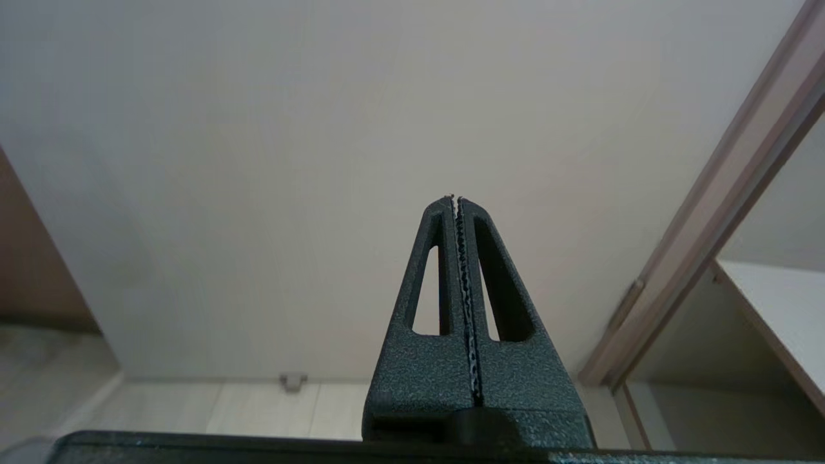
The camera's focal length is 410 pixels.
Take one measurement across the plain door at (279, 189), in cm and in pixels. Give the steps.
Actual size ≈ 91.3 cm
Edge pixels: (25, 189), (689, 189)
Size in pixels = 689 - 25 = 664 px
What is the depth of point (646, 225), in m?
0.61
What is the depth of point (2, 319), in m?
0.90
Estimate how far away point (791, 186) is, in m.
0.52
